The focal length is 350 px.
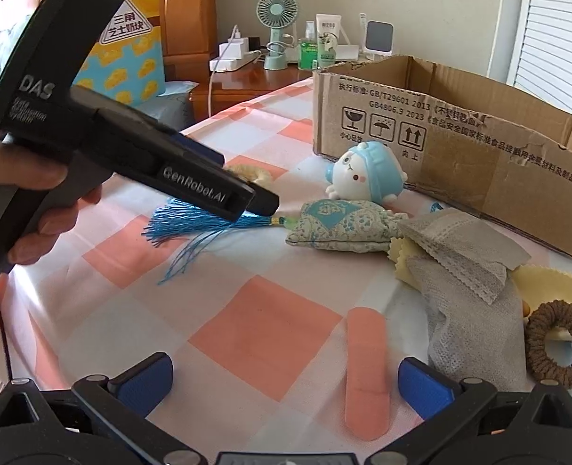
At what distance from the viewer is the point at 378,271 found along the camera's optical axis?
0.196m

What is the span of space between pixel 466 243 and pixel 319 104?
166 mm

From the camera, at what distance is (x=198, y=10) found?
0.741 m

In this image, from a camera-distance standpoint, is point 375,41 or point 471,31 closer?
point 375,41

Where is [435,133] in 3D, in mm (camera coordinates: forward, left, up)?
(232, -108, 75)

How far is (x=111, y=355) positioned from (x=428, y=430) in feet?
0.488

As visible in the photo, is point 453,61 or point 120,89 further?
point 453,61

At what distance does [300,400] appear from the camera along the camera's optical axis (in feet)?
0.445

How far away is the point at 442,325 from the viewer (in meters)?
0.147

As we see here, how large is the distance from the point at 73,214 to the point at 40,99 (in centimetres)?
7.4

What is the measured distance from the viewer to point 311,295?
0.602ft

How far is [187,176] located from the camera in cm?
15.3

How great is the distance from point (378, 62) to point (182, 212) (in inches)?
10.80

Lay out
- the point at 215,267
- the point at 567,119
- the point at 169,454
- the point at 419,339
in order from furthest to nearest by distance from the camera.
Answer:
1. the point at 567,119
2. the point at 215,267
3. the point at 419,339
4. the point at 169,454

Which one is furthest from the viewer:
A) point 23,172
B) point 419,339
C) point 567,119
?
point 567,119

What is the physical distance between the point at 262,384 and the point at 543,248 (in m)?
0.228

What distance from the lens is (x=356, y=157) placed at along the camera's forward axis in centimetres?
22.5

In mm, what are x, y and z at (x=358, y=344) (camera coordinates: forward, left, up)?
(155, -34, -52)

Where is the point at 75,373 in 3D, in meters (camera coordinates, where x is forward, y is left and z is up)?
(0.141, 0.105, -0.066)

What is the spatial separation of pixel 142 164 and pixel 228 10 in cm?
101.3

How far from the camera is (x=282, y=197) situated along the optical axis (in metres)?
0.262

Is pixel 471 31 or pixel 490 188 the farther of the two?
pixel 471 31

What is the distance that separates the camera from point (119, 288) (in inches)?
7.37
